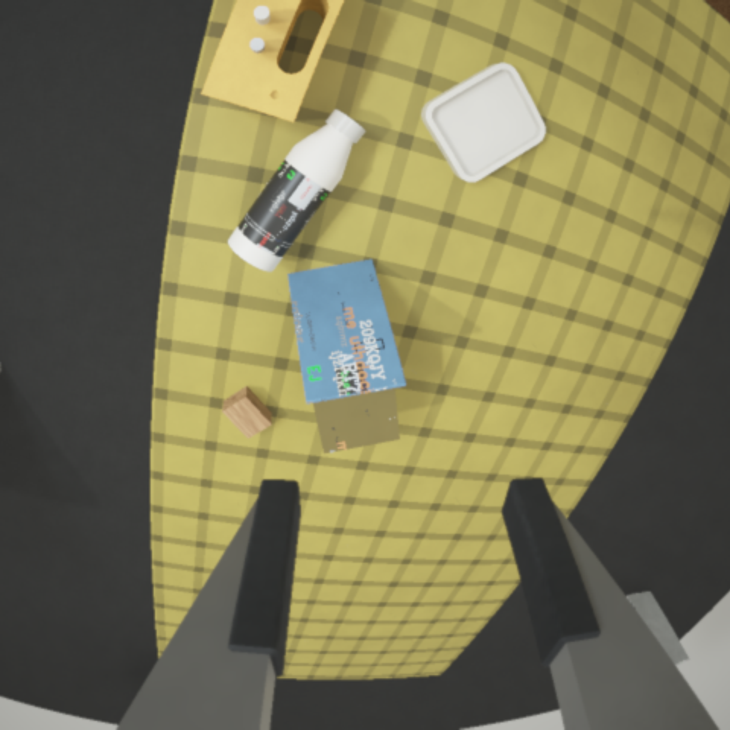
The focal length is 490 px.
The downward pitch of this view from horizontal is 59°.
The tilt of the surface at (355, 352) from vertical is 30°.
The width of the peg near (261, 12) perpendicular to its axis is 10 mm.
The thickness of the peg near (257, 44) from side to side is 9 mm.
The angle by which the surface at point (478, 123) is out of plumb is 90°.
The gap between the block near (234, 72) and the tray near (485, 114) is 98 mm.
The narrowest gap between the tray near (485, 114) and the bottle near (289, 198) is 54 mm.
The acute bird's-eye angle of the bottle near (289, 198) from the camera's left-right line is 52°.
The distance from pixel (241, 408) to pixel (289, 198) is 216 mm.
